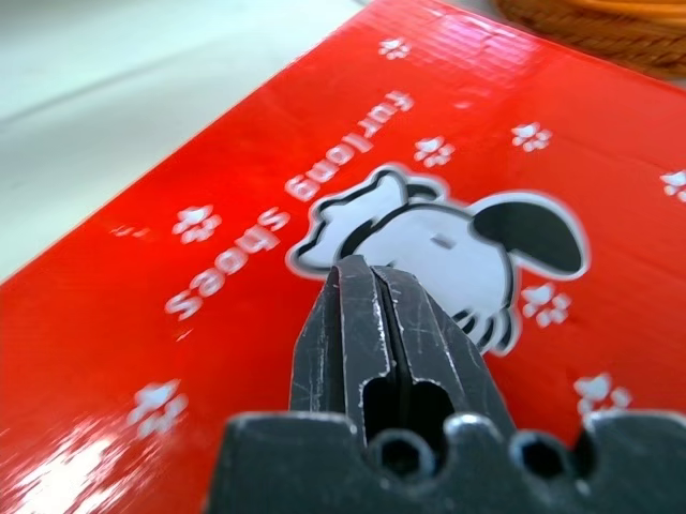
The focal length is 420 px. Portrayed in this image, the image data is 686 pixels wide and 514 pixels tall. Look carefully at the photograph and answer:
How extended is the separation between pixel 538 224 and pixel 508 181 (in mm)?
17

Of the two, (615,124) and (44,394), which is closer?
(44,394)

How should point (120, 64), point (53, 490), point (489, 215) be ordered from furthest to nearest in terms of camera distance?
point (120, 64) → point (489, 215) → point (53, 490)

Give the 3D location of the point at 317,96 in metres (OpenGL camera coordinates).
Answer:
(-0.008, 0.055, -0.148)

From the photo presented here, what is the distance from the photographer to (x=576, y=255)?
11.1 cm

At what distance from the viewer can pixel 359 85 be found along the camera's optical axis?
0.496 ft

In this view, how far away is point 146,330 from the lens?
0.105 m

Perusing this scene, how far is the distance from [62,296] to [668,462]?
12.9 cm

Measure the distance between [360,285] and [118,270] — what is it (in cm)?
7.3

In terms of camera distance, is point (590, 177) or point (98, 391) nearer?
point (98, 391)

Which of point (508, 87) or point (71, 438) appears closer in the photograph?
point (71, 438)

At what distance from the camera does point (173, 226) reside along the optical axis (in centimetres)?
12.2

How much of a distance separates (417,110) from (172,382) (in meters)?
0.111

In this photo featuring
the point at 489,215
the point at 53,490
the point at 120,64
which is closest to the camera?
the point at 53,490

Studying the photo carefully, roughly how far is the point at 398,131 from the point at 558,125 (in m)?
0.051

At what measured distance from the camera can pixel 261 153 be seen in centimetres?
13.5

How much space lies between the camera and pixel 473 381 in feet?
0.204

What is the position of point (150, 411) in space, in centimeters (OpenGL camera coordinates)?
(-4.3, -3.5, -9.4)

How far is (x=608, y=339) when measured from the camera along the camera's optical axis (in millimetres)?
100

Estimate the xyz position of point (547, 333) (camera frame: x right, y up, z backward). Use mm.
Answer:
(49, -19, -101)

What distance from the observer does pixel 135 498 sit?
86 mm

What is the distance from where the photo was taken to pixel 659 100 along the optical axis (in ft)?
0.457
